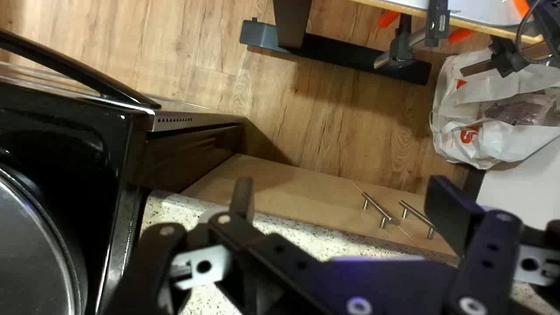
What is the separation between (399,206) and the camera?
34.28 inches

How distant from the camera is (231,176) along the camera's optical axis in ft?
2.418

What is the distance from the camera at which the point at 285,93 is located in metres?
1.208

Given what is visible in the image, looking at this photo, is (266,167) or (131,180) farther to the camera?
(266,167)

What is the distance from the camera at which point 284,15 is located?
0.798 m

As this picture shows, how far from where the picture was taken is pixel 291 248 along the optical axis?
0.305 ft

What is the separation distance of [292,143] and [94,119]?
0.953 metres

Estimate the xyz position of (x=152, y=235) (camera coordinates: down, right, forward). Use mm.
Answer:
(25, -43, 106)

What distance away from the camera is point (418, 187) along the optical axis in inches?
49.01

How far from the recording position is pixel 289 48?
3.731 ft

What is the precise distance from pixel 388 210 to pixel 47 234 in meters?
0.703

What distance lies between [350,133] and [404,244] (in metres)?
0.851

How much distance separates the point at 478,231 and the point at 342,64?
3.633 ft

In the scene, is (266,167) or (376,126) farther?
(376,126)

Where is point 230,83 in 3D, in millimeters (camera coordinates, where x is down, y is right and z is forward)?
(-282, -193, 1209)

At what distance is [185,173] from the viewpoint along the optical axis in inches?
20.59

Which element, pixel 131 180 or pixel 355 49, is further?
pixel 355 49

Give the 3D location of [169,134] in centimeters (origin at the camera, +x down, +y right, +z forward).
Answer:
(-3.1, -14.9, 42.2)

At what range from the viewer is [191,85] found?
121.3 centimetres

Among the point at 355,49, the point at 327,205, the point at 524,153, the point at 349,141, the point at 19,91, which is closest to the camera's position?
the point at 19,91

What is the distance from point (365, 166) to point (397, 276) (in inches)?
46.47

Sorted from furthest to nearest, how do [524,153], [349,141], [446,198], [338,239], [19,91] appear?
[349,141]
[524,153]
[338,239]
[19,91]
[446,198]

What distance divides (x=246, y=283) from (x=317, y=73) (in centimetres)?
116.7
